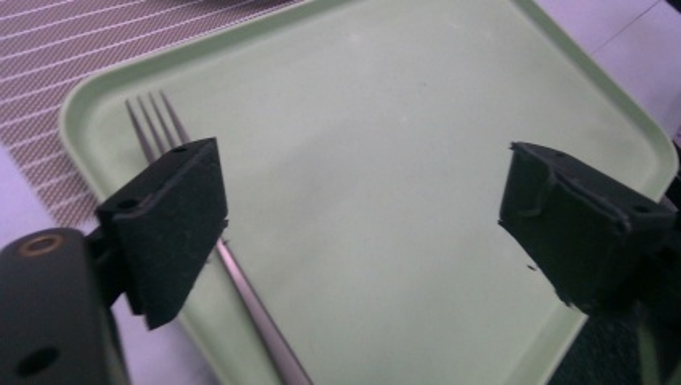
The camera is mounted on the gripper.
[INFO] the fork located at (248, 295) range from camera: 16.6cm
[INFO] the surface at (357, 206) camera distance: 20.2cm
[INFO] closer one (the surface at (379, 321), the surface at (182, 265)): the surface at (182, 265)
